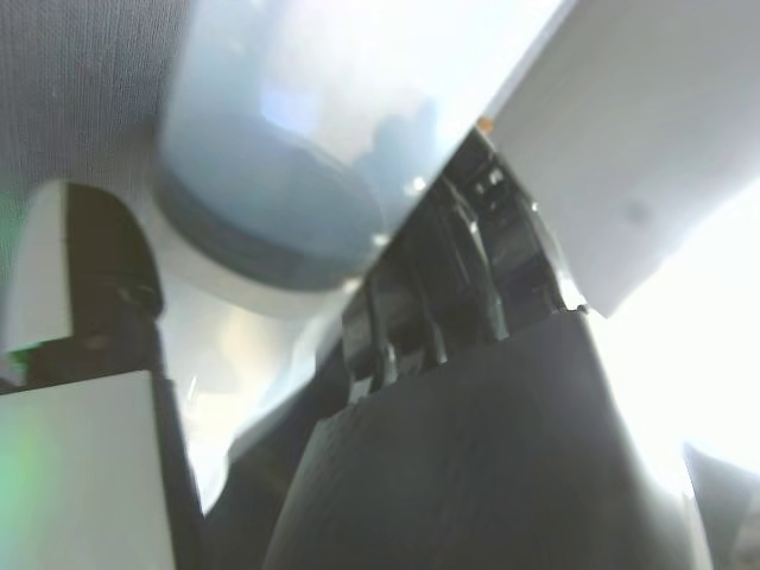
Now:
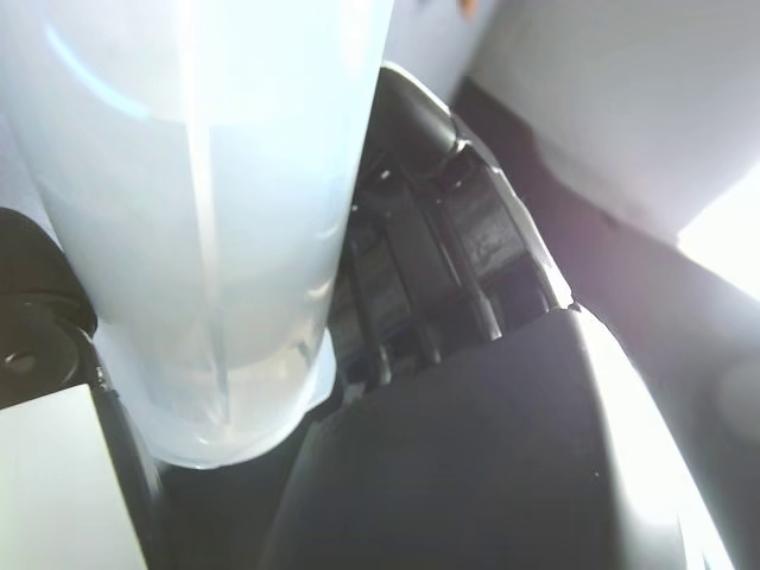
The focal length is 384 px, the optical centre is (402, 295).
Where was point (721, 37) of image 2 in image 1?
[598, 223]
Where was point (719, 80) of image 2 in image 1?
[600, 250]
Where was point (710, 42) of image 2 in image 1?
[592, 225]
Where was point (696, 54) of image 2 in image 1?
[583, 232]
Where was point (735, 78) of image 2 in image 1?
[611, 249]
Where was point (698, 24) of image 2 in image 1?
[583, 214]
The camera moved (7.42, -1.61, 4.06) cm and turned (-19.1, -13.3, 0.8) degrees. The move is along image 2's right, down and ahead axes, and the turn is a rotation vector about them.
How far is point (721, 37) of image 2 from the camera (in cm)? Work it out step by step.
Match in image 1: (598, 223)
Lens distortion: too large to triangulate
Depth ≈ 34.8 cm
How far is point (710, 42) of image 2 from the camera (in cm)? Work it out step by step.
Match in image 1: (592, 225)
Lens distortion: too large to triangulate
Depth ≈ 35.3 cm
